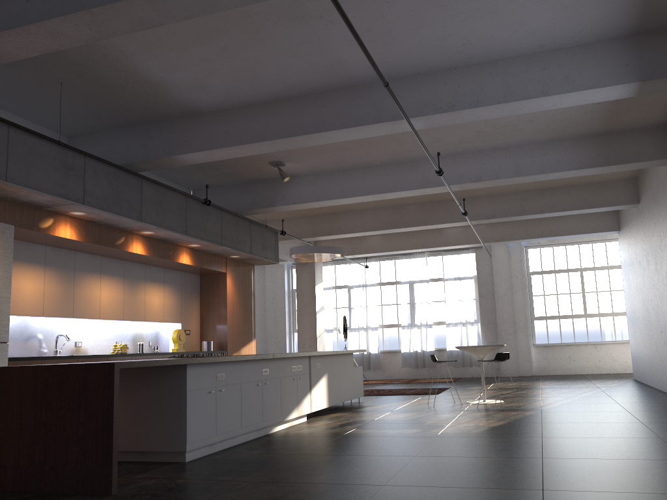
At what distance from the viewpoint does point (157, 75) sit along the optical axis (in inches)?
243

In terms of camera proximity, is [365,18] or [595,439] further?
[595,439]

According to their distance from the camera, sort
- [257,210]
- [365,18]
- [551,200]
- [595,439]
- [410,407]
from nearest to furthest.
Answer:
1. [365,18]
2. [595,439]
3. [410,407]
4. [257,210]
5. [551,200]

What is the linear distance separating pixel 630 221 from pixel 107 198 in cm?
1017

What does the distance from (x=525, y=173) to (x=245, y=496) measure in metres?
6.54

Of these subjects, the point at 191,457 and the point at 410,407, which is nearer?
the point at 191,457

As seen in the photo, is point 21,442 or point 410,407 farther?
point 410,407

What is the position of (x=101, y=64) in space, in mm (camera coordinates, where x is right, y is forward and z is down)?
(-2624, 5906, -2027)

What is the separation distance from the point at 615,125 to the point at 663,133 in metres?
0.72

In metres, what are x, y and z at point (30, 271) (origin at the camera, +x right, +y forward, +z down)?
(-3.98, 7.03, 0.11)

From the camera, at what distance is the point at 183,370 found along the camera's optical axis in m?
5.43

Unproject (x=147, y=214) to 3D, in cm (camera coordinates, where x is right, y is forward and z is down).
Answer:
(-278, 762, -64)

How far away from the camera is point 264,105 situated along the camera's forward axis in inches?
273

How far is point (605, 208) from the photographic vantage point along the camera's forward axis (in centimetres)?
1121

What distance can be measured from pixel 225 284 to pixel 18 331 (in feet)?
12.5

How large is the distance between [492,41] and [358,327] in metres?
13.0

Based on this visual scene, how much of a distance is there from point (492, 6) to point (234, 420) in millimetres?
4828

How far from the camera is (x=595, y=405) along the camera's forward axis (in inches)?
337

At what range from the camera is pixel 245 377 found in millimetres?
6487

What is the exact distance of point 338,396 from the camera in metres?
9.34

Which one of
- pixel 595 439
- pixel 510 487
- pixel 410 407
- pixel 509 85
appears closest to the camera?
pixel 510 487

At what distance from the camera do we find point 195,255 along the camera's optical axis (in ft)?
31.2

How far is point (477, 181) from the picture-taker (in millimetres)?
8991
